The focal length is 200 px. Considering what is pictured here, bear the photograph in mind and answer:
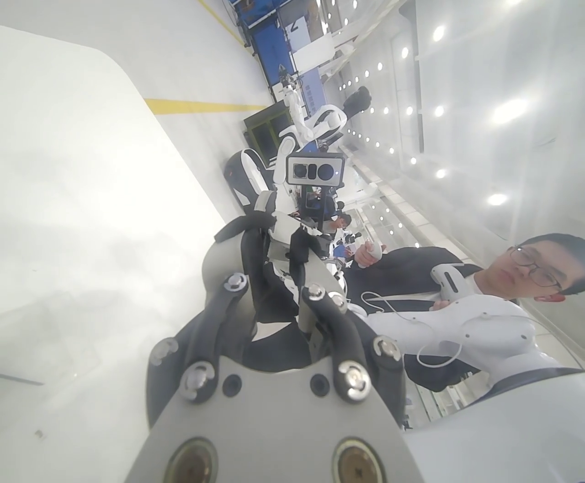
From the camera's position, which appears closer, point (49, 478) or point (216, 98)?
point (49, 478)

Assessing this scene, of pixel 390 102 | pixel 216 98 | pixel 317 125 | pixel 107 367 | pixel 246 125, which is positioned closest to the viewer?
pixel 107 367

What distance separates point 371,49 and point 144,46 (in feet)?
24.16

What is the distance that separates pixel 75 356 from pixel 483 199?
22.718 ft

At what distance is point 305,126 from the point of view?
178.7 cm

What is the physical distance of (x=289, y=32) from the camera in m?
5.29

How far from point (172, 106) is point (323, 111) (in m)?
1.28

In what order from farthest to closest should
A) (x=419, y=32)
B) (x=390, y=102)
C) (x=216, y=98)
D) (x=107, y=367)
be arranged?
(x=390, y=102) → (x=419, y=32) → (x=216, y=98) → (x=107, y=367)

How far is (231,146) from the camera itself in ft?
8.43

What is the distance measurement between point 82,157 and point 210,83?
290.8cm

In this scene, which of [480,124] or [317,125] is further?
[480,124]

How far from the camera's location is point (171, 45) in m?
1.95

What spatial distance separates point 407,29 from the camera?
17.508 feet

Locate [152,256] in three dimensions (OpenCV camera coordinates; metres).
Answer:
(-0.243, 0.031, 0.384)

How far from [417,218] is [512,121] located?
117.96 inches

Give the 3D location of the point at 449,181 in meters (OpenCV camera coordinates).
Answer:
(4.582, -1.589, 5.538)

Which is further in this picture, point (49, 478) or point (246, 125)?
point (246, 125)

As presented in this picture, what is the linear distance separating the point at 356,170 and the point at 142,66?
7.25 meters

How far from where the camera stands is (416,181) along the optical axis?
6.60 meters

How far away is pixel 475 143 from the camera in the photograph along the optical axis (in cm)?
462.2

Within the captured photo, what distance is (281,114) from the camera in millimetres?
2851

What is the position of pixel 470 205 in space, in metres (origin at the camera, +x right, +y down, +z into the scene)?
(4.829, -0.888, 5.214)

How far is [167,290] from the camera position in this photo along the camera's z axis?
39.3 centimetres
